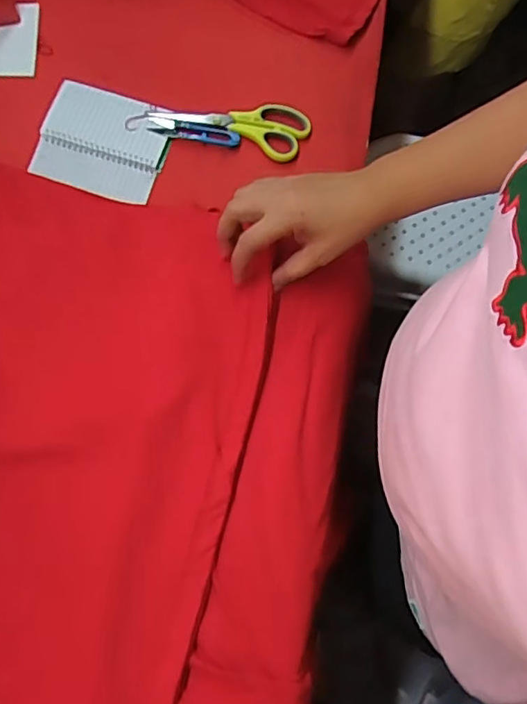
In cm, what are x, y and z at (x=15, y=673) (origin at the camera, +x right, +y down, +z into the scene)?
(-20.5, 26.5, 43.5)

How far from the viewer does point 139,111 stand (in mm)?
612

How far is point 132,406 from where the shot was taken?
49.5 centimetres

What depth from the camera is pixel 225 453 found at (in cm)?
48.8

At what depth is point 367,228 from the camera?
485 mm

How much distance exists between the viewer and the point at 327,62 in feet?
2.257

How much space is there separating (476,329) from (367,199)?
0.710 feet

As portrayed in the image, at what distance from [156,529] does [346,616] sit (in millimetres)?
654

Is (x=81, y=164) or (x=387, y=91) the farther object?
(x=387, y=91)

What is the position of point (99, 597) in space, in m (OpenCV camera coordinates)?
(-0.141, 0.211, 0.455)

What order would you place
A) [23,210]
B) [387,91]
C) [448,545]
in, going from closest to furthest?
[448,545] < [23,210] < [387,91]

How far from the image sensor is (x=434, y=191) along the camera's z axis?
18.50 inches

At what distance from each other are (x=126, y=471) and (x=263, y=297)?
0.209 meters

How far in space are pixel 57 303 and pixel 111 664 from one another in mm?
325

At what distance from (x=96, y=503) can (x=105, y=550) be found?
0.041m

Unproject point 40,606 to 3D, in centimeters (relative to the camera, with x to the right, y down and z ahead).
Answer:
(-19.0, 21.6, 44.9)

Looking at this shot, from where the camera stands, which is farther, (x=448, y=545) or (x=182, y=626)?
(x=182, y=626)

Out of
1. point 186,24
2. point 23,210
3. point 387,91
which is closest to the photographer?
point 23,210

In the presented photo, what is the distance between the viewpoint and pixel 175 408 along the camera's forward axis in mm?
498

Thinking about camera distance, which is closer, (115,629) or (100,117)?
(115,629)

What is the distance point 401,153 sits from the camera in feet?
1.554

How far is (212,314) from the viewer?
0.521 meters

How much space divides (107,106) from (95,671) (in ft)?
1.877
